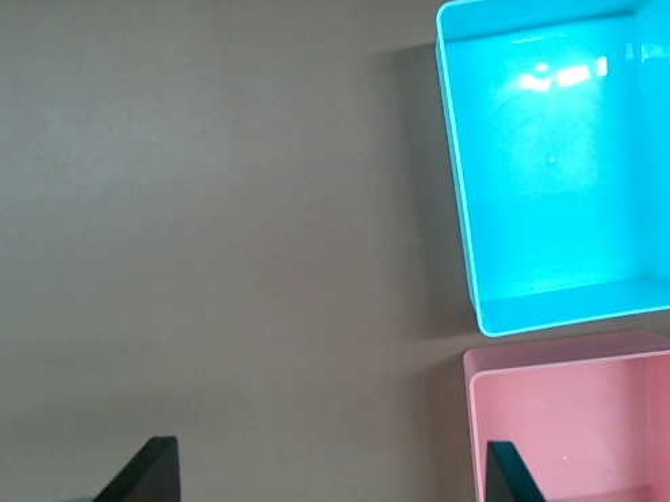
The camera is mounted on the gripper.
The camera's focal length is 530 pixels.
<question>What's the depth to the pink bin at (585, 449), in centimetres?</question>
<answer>Estimated at 61.4 centimeters.</answer>
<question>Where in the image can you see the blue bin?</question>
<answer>(578, 145)</answer>
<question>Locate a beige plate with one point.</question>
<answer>I'd need a view that shows the beige plate, and this one doesn't.</answer>
